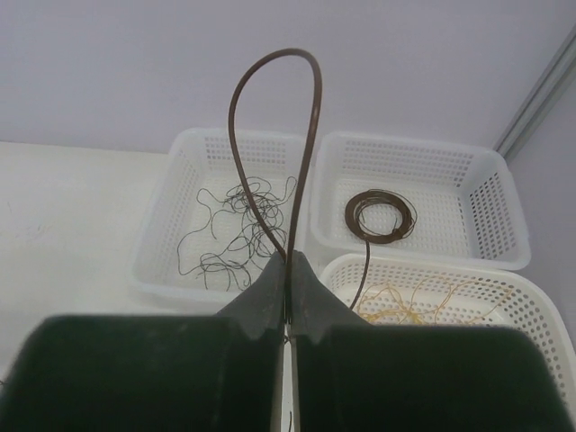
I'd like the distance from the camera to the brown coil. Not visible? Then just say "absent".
28 in.

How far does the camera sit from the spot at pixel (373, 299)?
24 in.

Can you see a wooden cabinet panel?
No.

